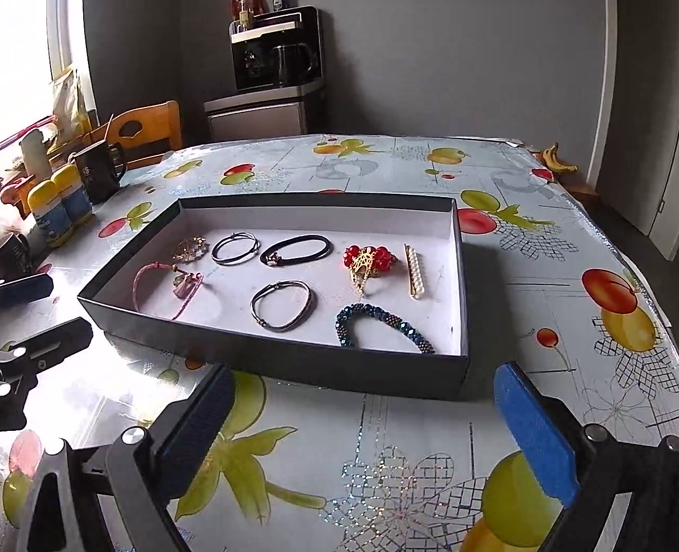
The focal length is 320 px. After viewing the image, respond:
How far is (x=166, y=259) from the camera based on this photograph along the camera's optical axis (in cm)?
30.7

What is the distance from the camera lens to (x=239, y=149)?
1.991 feet

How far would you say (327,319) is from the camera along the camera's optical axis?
0.724 feet

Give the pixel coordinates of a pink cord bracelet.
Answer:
(168, 291)

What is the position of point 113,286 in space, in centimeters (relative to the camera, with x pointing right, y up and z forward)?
(-21.2, -1.0, 25.0)

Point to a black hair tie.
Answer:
(296, 250)

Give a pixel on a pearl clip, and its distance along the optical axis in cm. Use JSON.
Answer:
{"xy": [413, 276], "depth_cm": 24.5}

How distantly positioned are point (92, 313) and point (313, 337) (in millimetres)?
190

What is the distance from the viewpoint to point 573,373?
0.160m

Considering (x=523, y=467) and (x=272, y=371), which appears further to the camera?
(x=272, y=371)

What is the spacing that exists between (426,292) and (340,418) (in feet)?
0.373

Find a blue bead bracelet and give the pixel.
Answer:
(381, 325)

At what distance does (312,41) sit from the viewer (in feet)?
3.598

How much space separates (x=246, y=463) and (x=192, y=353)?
85mm

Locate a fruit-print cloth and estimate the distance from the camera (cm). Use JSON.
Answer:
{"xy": [408, 486], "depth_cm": 13.0}

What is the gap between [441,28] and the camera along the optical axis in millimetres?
986

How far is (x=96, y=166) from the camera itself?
486 mm

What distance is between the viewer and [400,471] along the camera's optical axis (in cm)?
13.7

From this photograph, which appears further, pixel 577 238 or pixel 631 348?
pixel 577 238

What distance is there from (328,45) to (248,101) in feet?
1.496

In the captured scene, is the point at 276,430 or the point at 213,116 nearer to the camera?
the point at 276,430

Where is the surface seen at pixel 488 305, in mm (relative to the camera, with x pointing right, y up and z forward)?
(108, -22, 218)

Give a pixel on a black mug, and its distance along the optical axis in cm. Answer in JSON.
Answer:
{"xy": [97, 173], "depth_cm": 49.2}
